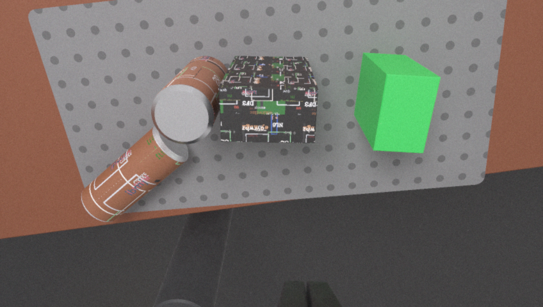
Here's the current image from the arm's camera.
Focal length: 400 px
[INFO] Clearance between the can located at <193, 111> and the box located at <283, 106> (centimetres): 0.6
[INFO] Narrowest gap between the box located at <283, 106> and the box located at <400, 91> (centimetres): 5.9
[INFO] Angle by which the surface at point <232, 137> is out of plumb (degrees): 90
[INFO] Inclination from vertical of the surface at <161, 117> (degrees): 90
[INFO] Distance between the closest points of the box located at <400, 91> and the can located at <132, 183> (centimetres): 19.8
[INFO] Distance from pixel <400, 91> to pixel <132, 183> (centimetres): 30.2
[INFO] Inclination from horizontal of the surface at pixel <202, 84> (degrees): 90
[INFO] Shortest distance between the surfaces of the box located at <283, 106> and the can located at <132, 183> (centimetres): 8.3
